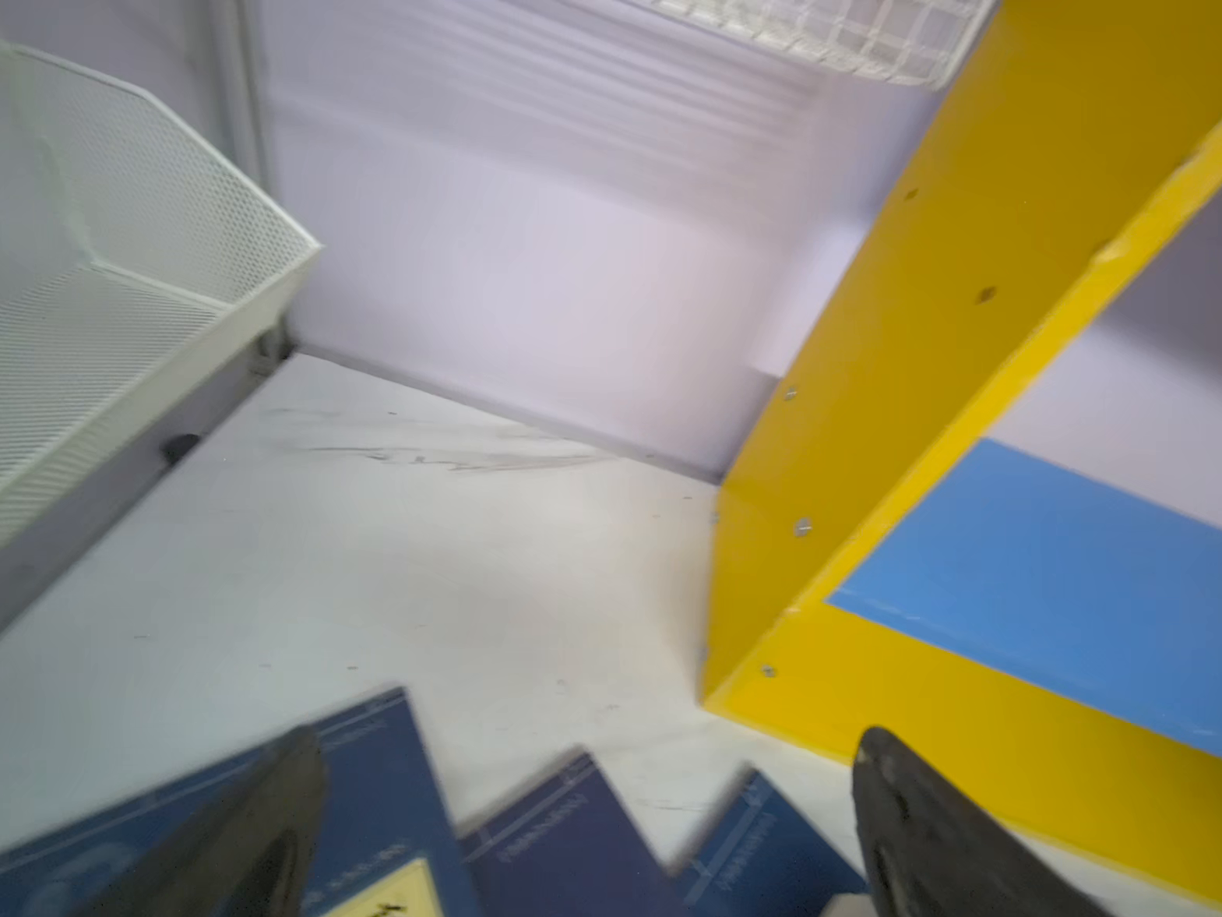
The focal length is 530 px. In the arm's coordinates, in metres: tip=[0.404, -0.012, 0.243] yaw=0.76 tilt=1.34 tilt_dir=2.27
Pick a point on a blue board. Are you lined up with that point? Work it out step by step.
Blue board: pixel (1036, 569)
Where the gripper would land, going straight down: below the picture
Offset right in the picture ≈ 0.288 m
Offset up in the picture ≈ 0.154 m
Picture right, in the arm's axes = (cos(yaw), sin(yaw)) = (cos(0.76), sin(0.76)) = (0.725, 0.689)
Picture up, in the arm's axes = (-sin(yaw), cos(yaw)) = (-0.689, 0.725)
Move = offset right × picture right + offset up × picture up = 0.288 × (0.725, 0.689) + 0.154 × (-0.689, 0.725) = (0.103, 0.310) m
Target = tip + move = (0.404, -0.012) + (0.103, 0.310) = (0.507, 0.298) m
Length of the move = √(0.103² + 0.310²) = 0.327 m
Lined up (within 0.02 m)? 0.327 ≥ 0.02, so no
